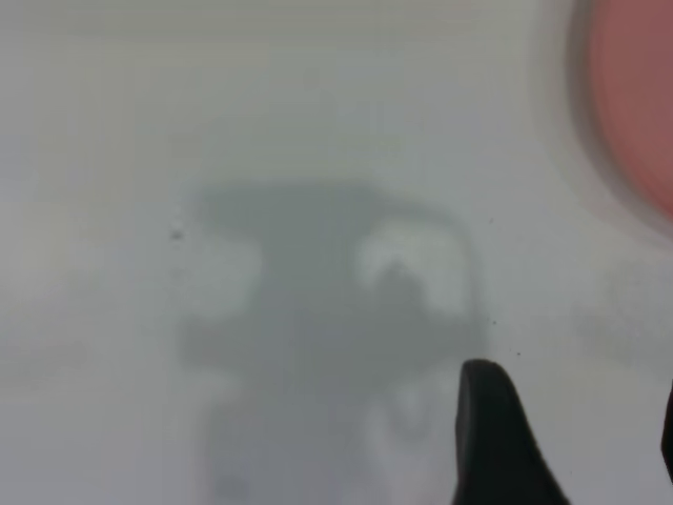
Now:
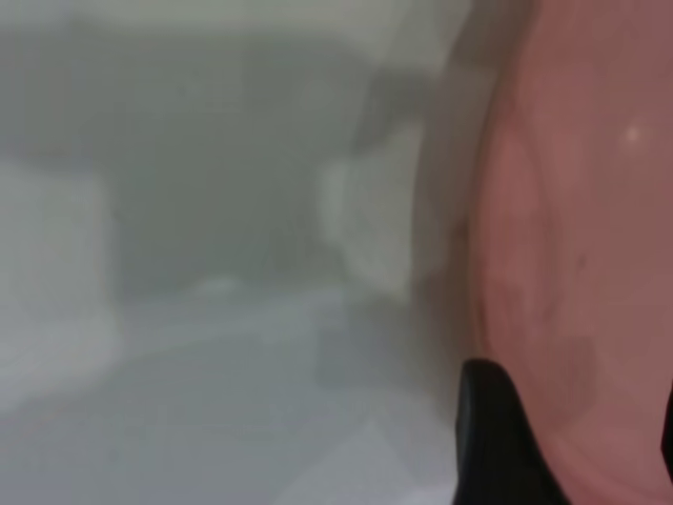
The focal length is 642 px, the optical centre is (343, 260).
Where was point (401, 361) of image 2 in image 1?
[543, 97]
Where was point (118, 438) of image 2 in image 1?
[406, 94]
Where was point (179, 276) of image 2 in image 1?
[449, 28]
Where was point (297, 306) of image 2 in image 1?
[498, 56]
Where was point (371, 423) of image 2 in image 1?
[522, 125]
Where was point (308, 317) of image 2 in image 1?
[503, 62]
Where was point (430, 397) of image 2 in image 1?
[555, 120]
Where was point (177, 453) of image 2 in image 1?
[429, 110]
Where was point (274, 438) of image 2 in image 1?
[474, 117]
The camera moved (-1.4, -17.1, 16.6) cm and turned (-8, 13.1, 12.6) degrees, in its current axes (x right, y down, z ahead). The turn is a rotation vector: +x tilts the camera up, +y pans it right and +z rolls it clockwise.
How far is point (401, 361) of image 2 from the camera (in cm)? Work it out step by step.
In image 1: (543, 97)
Lens distortion: small
Without the rotation = (543, 97) rotated by (8, -13.1, -12.6) degrees = (347, -19)
Disparity in y = -19 − 361 = -380 px
Pixels from centre = -19 − 260 = -279 px
Depth = (focal length × move down − pixels from centre × move ahead) / disparity = (642 × (-17.1) − (-279) × 16.6) / (-380) = (-10978.2 − (-4631.4)) / (-380) = -6346.8 / (-380) = 16.7 cm
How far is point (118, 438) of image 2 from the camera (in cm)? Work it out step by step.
In image 1: (406, 94)
Lens distortion: small
Without the rotation = (406, 94) rotated by (8, -13.1, -12.6) degrees = (208, -2)
Disparity in y = -2 − 438 = -440 px
Pixels from centre = -2 − 260 = -262 px
Depth = (focal length × move down − pixels from centre × move ahead) / disparity = (642 × (-17.1) − (-262) × 16.6) / (-440) = (-10978.2 − (-4349.2)) / (-440) = -6629 / (-440) = 15.1 cm
